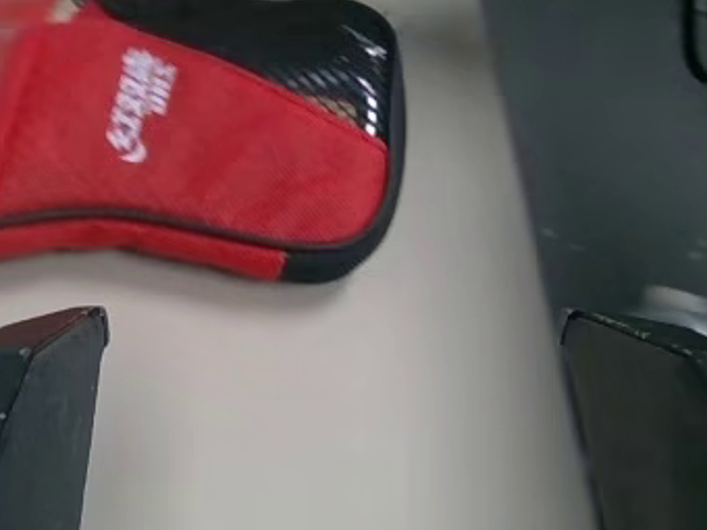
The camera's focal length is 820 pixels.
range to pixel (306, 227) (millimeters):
216
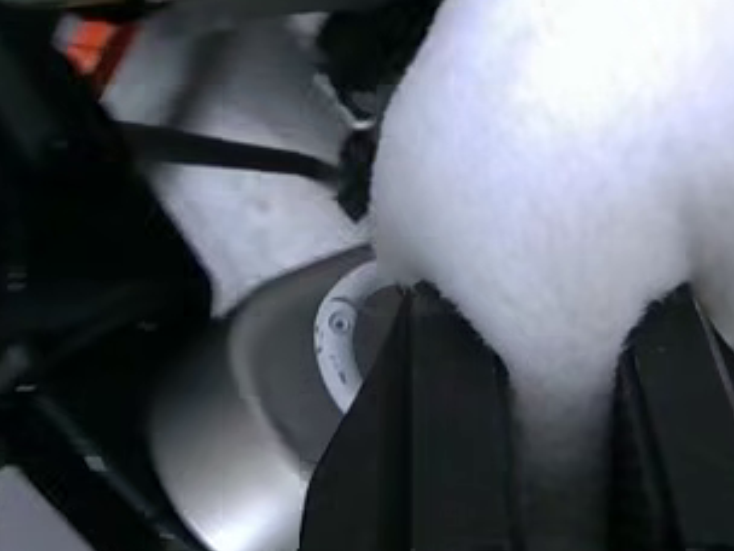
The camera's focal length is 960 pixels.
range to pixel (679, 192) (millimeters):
72
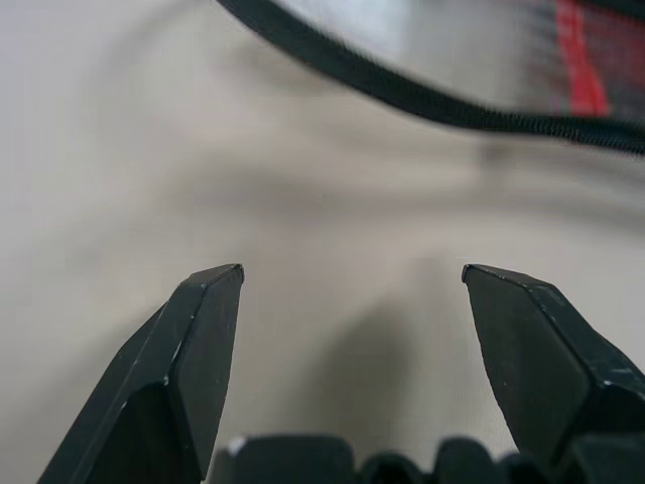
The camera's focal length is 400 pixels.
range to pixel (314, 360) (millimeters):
114
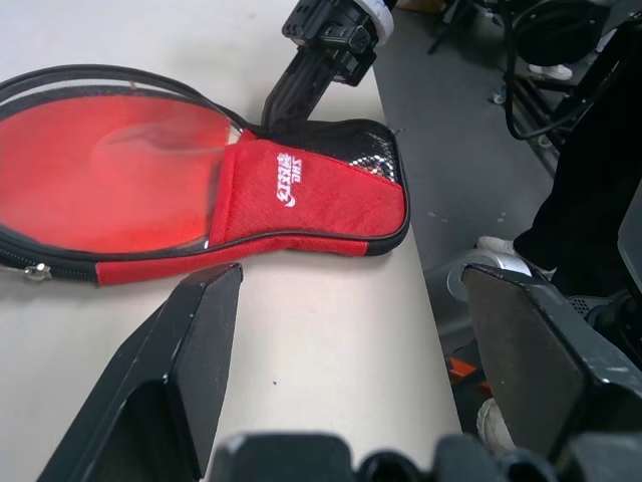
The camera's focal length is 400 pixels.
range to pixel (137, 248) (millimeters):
193
